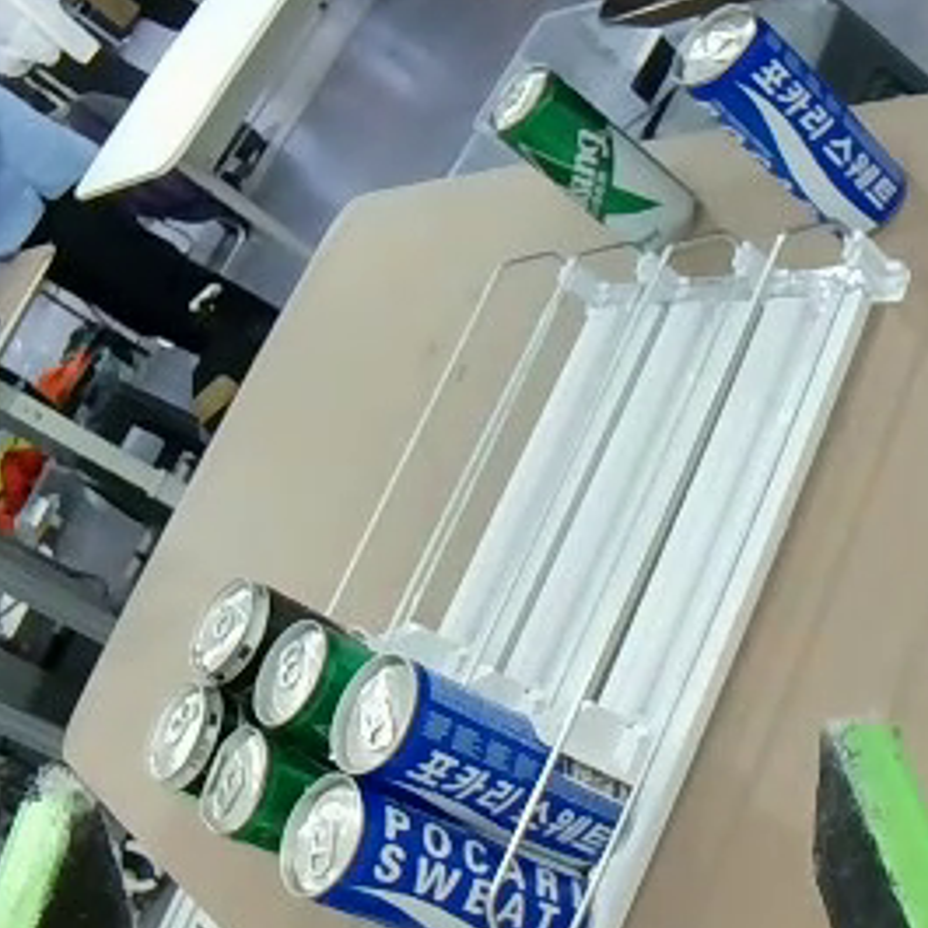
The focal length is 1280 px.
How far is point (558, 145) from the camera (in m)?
0.716
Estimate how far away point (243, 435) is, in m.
1.101
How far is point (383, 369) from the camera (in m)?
0.965
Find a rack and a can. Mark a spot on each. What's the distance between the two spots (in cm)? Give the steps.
Rack: at (611, 523), depth ≈ 66.5 cm
Can: at (744, 68), depth ≈ 57.9 cm
Offset in the image plane ≈ 22.6 cm
Depth offset = 66.5 - 57.9 = 8.6 cm
Distance = √(offset in the image plane² + depth offset²) = √(22.6² + 8.6²) = 24.2 cm
